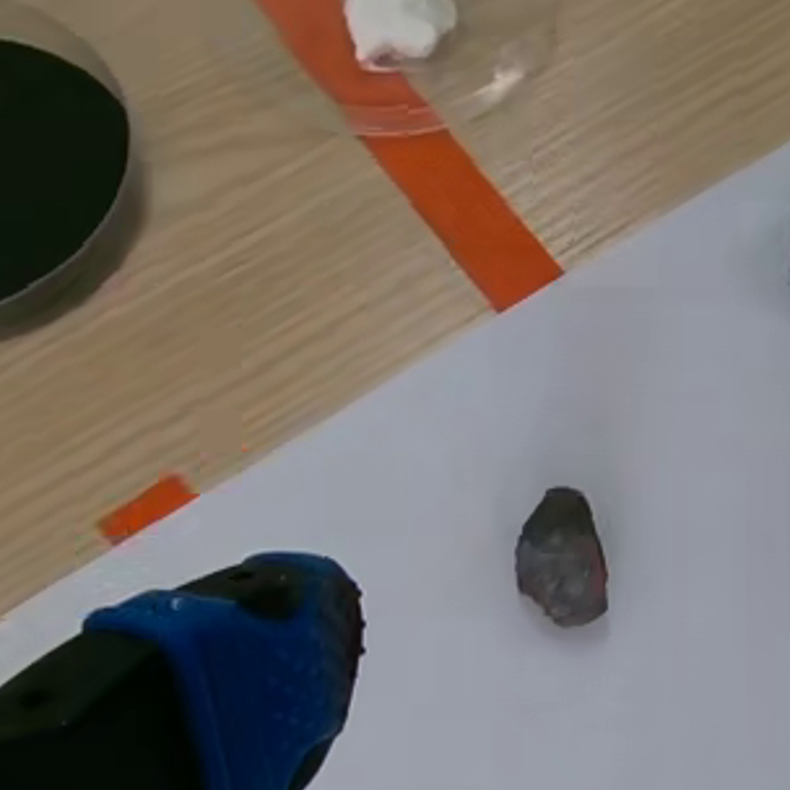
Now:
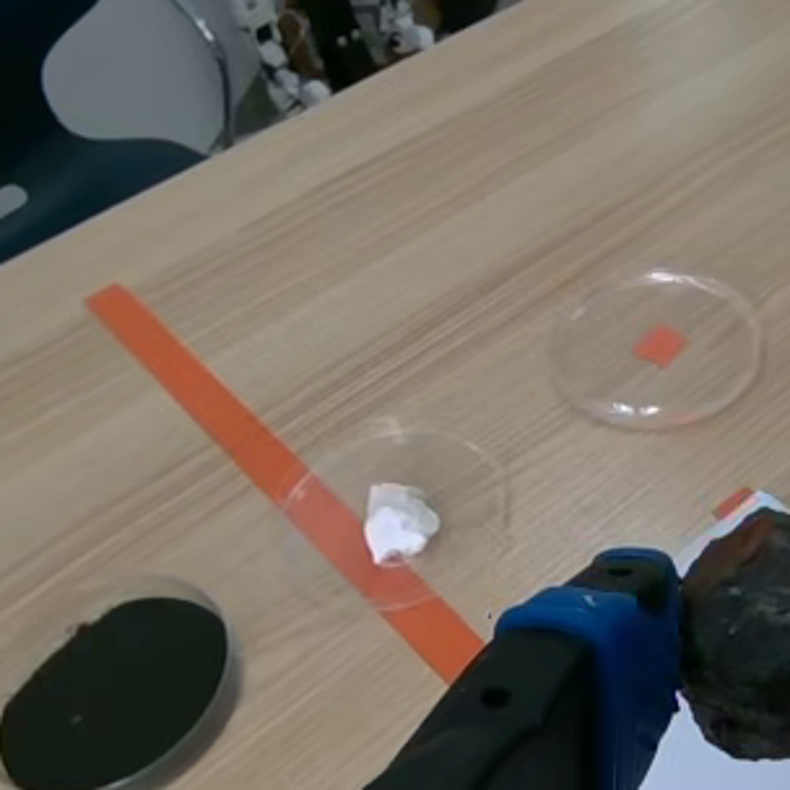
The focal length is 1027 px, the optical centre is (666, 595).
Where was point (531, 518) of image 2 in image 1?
[588, 41]
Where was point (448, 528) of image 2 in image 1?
[466, 30]
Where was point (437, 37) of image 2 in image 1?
out of view
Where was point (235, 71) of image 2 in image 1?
out of view
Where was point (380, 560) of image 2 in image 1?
[365, 56]
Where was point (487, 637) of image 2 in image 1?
[514, 203]
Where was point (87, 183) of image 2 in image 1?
out of view
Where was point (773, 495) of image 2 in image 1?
out of view
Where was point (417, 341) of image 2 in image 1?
out of view
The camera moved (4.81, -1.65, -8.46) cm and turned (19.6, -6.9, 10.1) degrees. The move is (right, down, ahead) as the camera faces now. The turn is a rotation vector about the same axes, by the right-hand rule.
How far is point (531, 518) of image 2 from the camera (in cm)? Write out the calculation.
Same point in image 1: (588, 41)
Lens distortion: small
Without the rotation = (588, 41) rotated by (-19.6, 6.9, -10.1) degrees = (658, 446)
Parallax in x = 658 − 531 = 127 px
Pixels from centre = 658 − 666 = -8 px
Depth = (focal length × move right − pixels from centre × move ahead) ÷ parallax = (1027 × 4.81 − (-8) × (-8.46)) ÷ 127 = (4939.87 − 67.68) ÷ 127 = 4872.19 ÷ 127 = 38.4 cm
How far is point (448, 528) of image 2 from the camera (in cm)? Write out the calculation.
Same point in image 1: (466, 30)
Lens distortion: small
Without the rotation = (466, 30) rotated by (-19.6, 6.9, -10.1) degrees = (552, 460)
Parallax in x = 552 − 448 = 104 px
Pixels from centre = 552 − 666 = -114 px
Depth = (focal length × move right − pixels from centre × move ahead) ÷ parallax = (1027 × 4.81 − (-114) × (-8.46)) ÷ 104 = (4939.87 − 964.44) ÷ 104 = 3975.43 ÷ 104 = 38.2 cm
